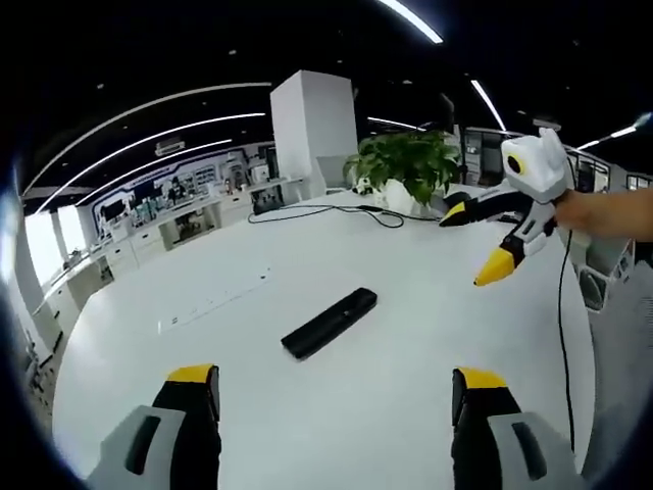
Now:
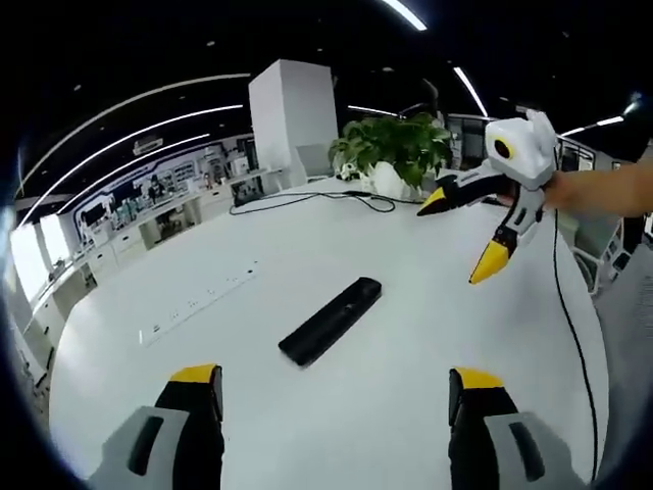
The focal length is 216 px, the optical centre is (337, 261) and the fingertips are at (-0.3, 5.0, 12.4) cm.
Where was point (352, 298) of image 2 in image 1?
[350, 306]
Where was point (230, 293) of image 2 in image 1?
[245, 294]
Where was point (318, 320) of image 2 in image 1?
[318, 322]
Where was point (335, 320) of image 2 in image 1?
[332, 323]
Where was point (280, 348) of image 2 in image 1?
[282, 343]
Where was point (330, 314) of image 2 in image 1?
[328, 319]
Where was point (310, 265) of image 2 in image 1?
[318, 275]
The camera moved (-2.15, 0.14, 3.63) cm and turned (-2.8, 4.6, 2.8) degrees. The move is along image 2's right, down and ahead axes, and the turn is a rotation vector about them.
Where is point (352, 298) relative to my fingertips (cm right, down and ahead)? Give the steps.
Match in image 1: (350, 306)
Lens distortion: small
With the camera's turn undone = (350, 306) rotated by (2.8, -4.6, -2.8) degrees = (335, 295)
Disparity in x = 335 - 352 = -17 px
Pixels from centre = 335 - 337 = -2 px
Depth = (focal length * move right - pixels from centre * move ahead) / disparity = (216 * (-2.15) - (-2) * 3.63) / (-17) = (-464.4 - (-7.26)) / (-17) = -457.14 / (-17) = 26.9 cm
Right of the camera = (x - centre x) * depth / focal length = (352 - 337) * 26.9 / 216 = 1.9 cm
Down from the camera = (y - centre y) * depth / focal length = (298 - 261) * 26.9 / 216 = 4.6 cm
Offset = (right, down, depth) - fingertips = (1.9, 4.6, 26.9) - (-0.3, 5.0, 12.4) = (2.2, -0.4, 14.5) cm
Between the fingers? no
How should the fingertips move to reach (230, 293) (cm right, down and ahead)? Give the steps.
Match in image 1: (245, 294)
Lens distortion: small
With the camera's turn undone = (245, 294) rotated by (2.8, -4.6, -2.8) degrees = (226, 289)
Disparity in x = 226 - 230 = -4 px, too small to triangulate
Depth by eye ~ 32.2 cm
Right of the camera ~ -17.7 cm
Down from the camera ~ 5.3 cm
Offset = (right, down, depth) - fingertips = (-17.7, 5.3, 32.2) - (-0.3, 5.0, 12.4) = (-17.4, 0.3, 19.8) cm
Between the fingers? no
